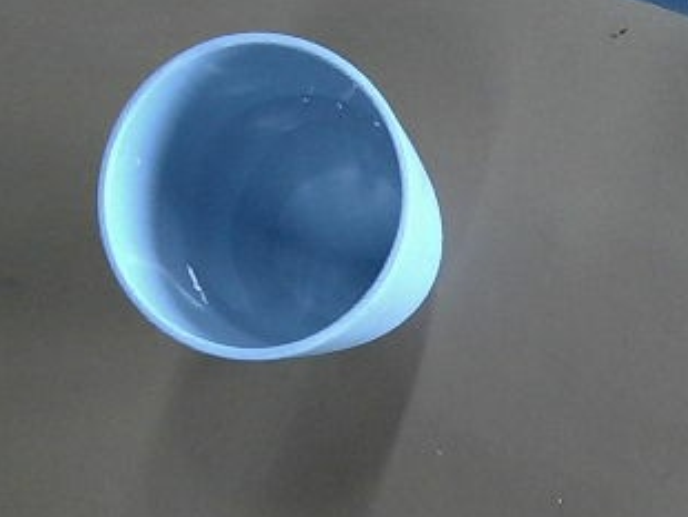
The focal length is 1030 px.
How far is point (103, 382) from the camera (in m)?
0.36
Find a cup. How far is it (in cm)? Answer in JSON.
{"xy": [274, 231], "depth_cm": 33.4}
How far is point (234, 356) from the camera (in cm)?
24.4
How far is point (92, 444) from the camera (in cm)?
35.7
